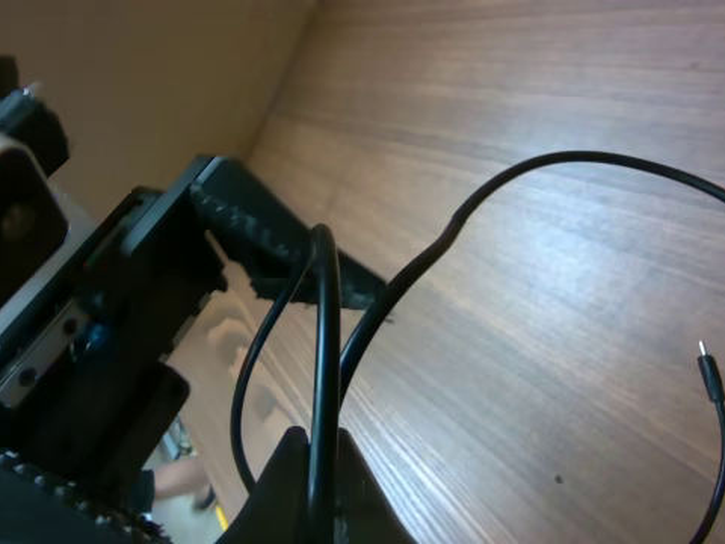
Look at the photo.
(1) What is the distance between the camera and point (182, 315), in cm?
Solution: ~19.5 centimetres
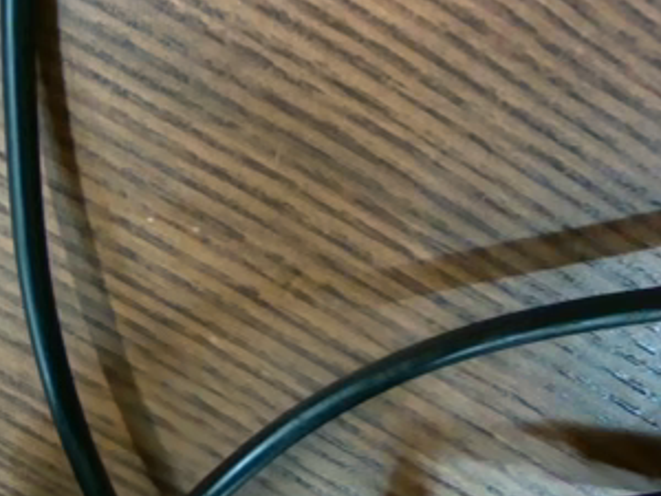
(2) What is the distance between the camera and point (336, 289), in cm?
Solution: ~8.5 centimetres
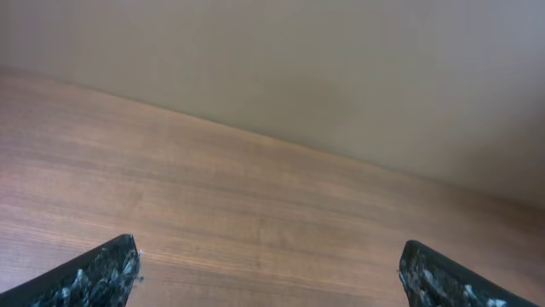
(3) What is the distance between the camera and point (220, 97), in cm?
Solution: ~61.2 centimetres
